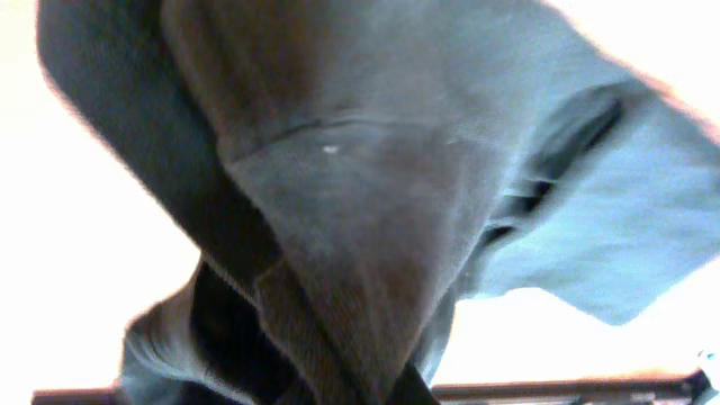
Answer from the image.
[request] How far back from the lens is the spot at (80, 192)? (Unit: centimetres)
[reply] 16.0 cm.
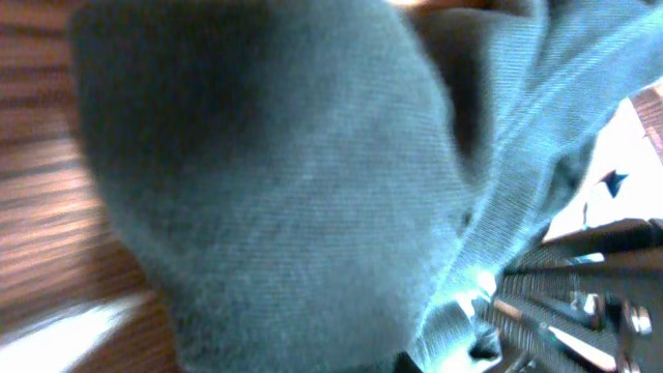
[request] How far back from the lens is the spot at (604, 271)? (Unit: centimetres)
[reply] 13.0 cm.
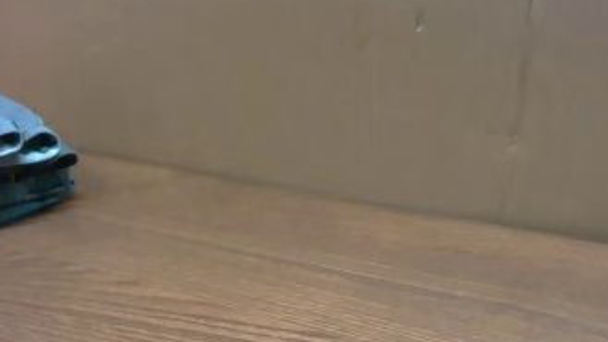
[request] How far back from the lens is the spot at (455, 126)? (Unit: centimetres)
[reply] 60.5 cm.
